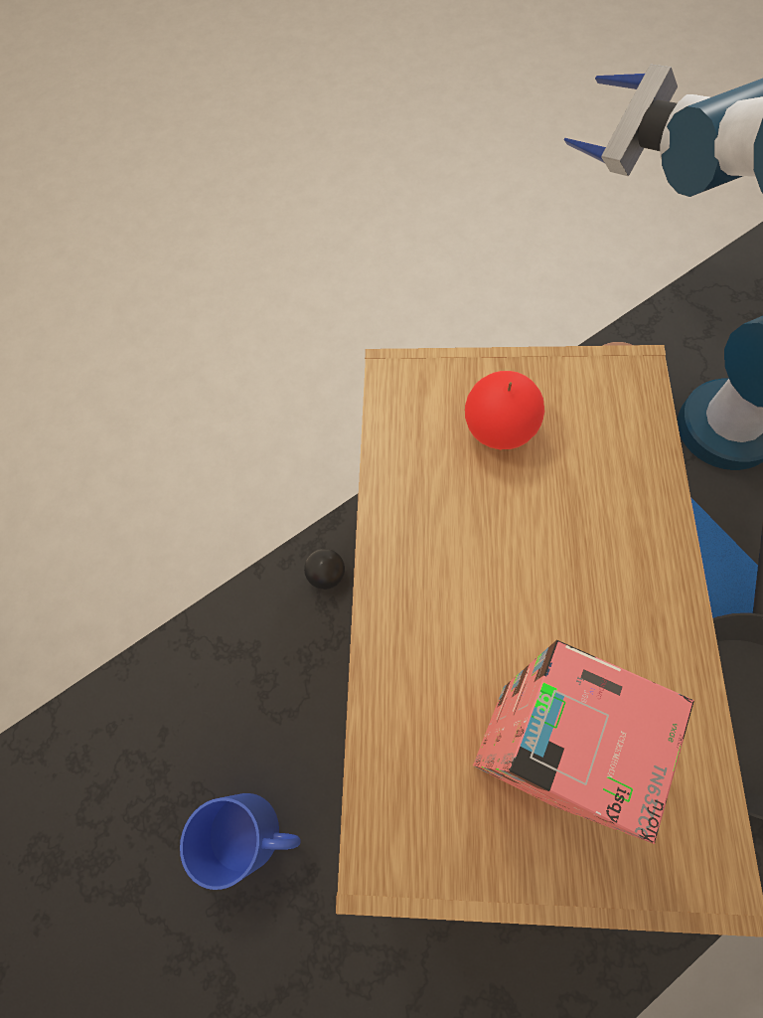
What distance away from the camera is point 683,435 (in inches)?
35.48

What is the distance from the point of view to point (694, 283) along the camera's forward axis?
1.023 metres

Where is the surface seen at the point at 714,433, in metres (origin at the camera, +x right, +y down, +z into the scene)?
(0.488, -0.110, 0.873)

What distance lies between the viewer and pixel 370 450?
56.4 centimetres

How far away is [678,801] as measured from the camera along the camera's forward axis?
1.430ft

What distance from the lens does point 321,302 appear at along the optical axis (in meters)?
2.129

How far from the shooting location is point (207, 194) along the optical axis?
7.804ft

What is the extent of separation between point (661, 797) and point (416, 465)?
35.2cm

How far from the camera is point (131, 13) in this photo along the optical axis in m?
2.895

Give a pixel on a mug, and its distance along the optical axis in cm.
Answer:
(230, 840), 73.6 cm

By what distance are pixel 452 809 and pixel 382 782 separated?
0.180 ft

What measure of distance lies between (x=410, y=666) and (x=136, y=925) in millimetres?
535

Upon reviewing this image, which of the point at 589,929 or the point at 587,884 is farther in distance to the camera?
the point at 589,929

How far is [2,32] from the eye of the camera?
2.903 metres

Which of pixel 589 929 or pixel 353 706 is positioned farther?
pixel 589 929

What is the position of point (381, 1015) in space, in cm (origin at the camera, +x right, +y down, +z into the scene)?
(-0.1, 56.3, 66.4)

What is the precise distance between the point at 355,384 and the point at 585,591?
1584mm

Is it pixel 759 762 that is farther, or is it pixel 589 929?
pixel 759 762

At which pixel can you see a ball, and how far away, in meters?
(324, 569), 0.810 meters
